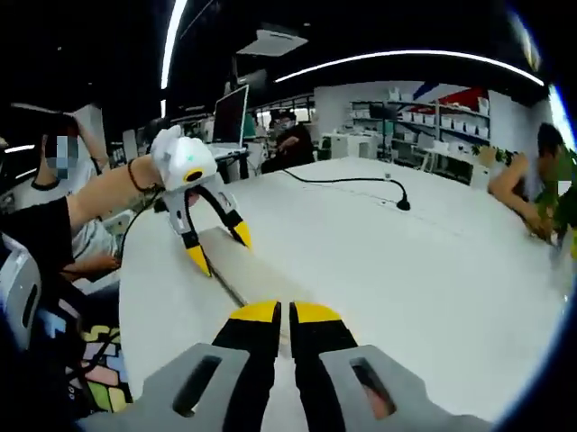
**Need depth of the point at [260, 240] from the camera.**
25.7 centimeters

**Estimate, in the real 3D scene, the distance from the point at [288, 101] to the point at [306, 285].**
545.0 centimeters

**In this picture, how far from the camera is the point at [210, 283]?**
18.9 centimeters

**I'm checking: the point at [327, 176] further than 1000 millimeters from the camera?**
No

